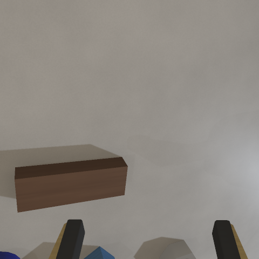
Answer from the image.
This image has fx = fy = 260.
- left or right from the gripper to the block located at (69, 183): left
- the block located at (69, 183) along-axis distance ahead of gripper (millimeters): 46
